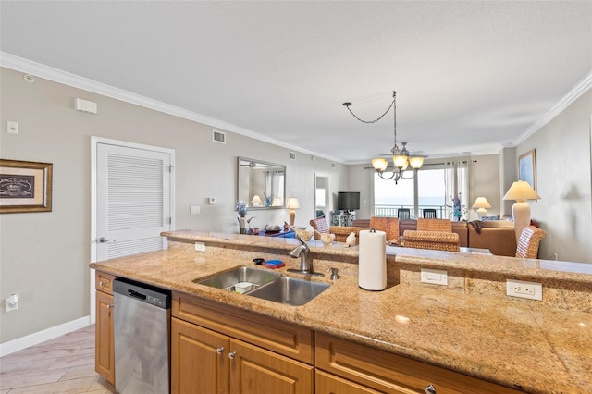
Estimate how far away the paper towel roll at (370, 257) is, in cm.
142.6
